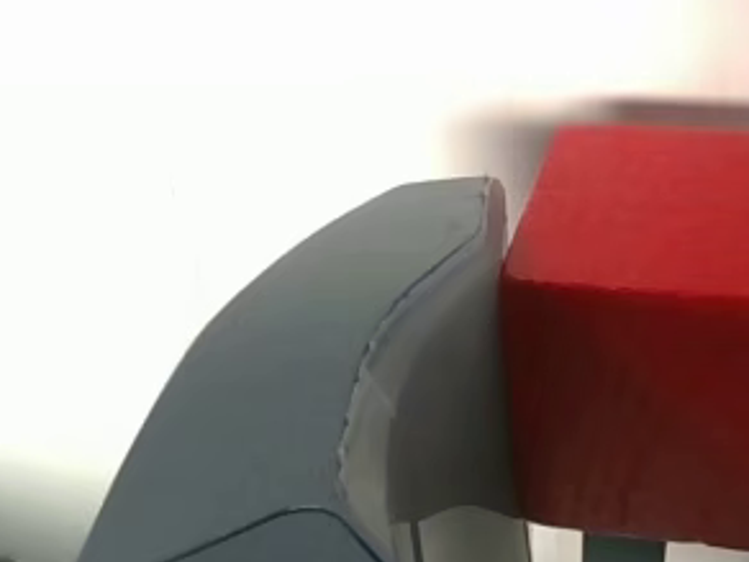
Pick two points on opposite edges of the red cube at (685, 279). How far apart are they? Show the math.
Physical span: about 5.3 cm
Endpoints: (668, 541), (695, 126)
Apparent span = sqrt((695 - 668)^2 + (541 - 126)^2) = 416 px
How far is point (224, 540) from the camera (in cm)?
7.4
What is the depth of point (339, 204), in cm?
18.1
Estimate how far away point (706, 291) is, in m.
0.10
